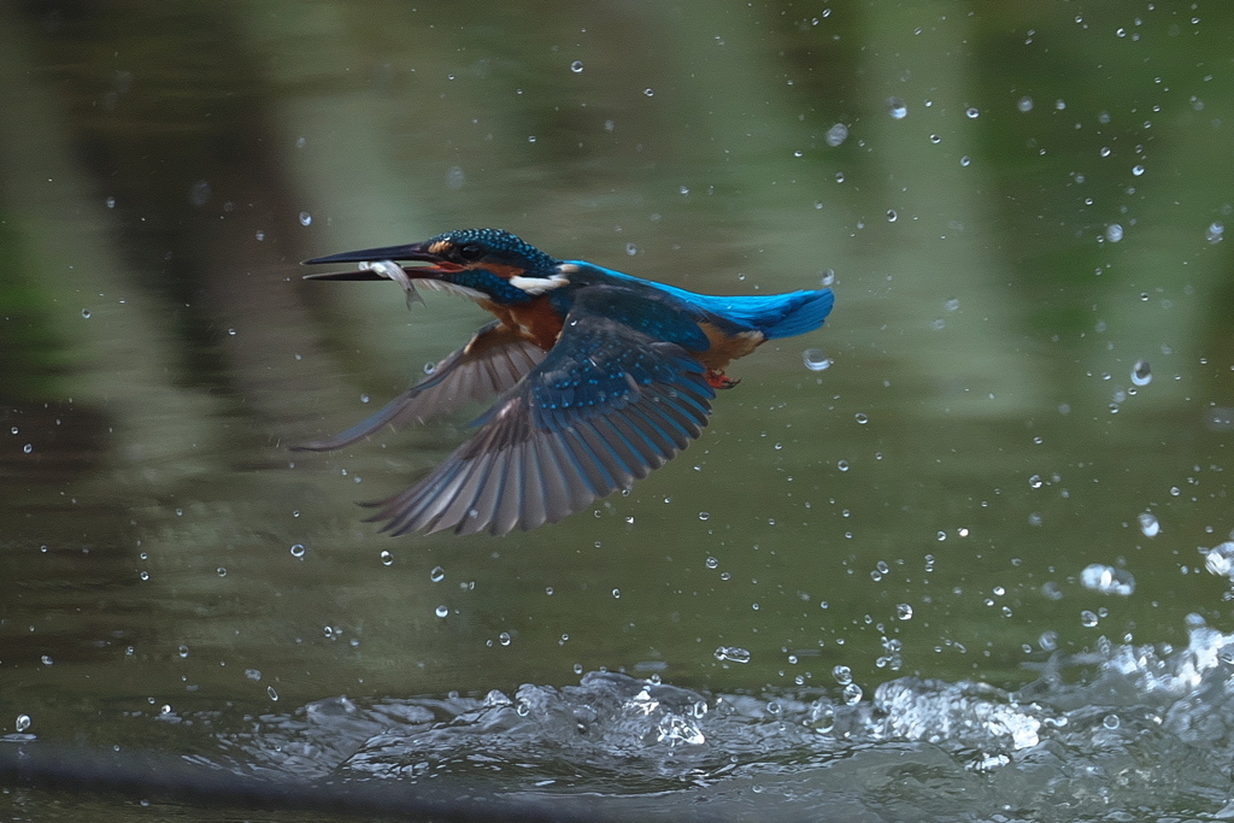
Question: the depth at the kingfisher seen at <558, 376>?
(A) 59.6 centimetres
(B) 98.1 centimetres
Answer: A

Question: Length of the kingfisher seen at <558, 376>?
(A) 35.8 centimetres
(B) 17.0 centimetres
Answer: B

